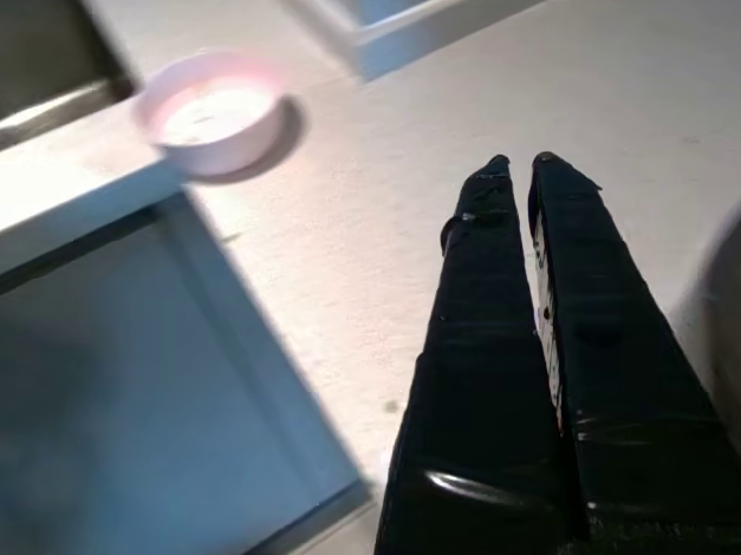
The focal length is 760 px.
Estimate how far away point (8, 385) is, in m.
0.69
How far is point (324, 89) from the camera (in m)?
0.67
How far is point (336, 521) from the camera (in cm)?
120.6
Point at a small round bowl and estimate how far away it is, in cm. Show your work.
Pixel: (210, 110)
Endpoints: (148, 138), (282, 88)
Apparent size = √((282 − 148)² + (138 − 88)²) = 143 px
True size ≈ 11.8 cm
Distance = focal length × true size ÷ apparent size = 760 × 11.8 ÷ 143 = 62.7 cm
